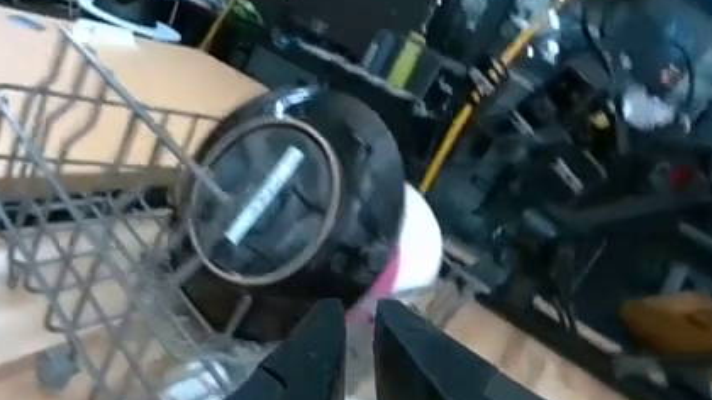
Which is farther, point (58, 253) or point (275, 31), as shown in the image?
point (275, 31)

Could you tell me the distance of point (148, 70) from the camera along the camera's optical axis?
47.40 inches

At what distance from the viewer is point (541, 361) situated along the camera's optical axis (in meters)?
0.74

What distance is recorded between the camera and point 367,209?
40.0cm

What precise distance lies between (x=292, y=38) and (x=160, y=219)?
8.551ft

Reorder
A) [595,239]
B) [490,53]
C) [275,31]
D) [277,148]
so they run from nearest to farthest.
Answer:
1. [277,148]
2. [595,239]
3. [490,53]
4. [275,31]

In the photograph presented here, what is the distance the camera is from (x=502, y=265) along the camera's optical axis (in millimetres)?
876

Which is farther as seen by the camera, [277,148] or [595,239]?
[595,239]

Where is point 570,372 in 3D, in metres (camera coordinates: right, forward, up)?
(0.287, 0.762, -0.233)

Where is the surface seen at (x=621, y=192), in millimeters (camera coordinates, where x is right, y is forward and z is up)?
(356, 787, 9)

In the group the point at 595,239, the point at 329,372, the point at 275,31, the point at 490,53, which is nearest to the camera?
the point at 329,372

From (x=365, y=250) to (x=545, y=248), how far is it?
0.43m

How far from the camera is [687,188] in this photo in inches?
31.30

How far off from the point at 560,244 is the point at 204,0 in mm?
2835

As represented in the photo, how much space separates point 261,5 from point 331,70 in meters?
0.80

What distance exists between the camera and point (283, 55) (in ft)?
9.38

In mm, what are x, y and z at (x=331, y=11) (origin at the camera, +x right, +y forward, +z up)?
(-150, 3171, 1067)

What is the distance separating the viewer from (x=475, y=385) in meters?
0.07

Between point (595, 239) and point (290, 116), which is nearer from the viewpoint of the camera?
point (290, 116)

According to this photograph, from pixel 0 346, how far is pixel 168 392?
11.5 cm

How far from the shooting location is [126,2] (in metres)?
2.32

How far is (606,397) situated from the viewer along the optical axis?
2.439ft

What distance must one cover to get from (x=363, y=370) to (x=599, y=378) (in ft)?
1.50
